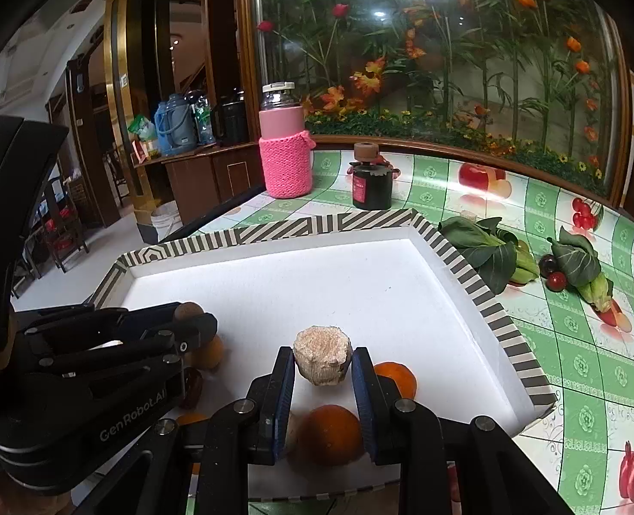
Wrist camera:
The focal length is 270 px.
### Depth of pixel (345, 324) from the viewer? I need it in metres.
Around 0.189 metres.

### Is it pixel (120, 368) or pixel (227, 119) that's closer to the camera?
Pixel (120, 368) is the nearer one.

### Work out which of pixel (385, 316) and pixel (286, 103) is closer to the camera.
Pixel (385, 316) is in front.

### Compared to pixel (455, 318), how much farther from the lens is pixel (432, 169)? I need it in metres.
0.209 metres farther.

